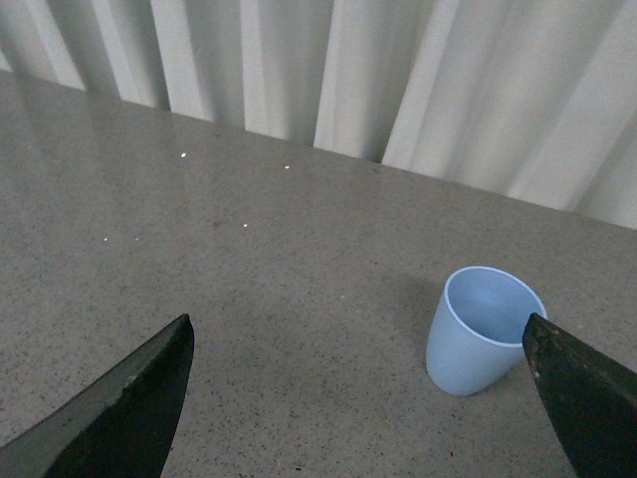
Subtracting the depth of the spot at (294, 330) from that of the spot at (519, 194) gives 0.217 m.
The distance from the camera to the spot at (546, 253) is 0.526 m.
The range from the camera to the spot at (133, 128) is 0.728 m.
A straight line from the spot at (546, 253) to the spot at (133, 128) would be 0.712 m long.
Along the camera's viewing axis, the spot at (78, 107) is 0.791 m out.
